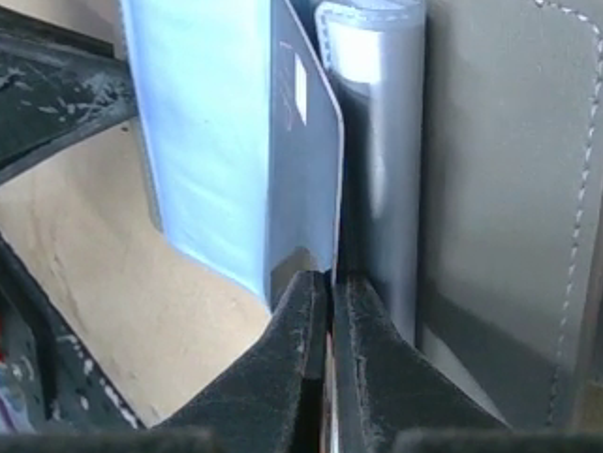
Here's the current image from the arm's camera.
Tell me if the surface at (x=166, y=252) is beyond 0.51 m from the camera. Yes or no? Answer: No.
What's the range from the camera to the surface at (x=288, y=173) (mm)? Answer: Somewhere near 166 mm.
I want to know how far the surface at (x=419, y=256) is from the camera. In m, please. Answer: Depth: 0.146 m.
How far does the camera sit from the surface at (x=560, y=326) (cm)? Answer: About 12.0 cm.
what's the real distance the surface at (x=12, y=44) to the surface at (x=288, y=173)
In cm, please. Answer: Straight line: 8.8 cm.
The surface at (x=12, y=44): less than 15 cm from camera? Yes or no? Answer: No.
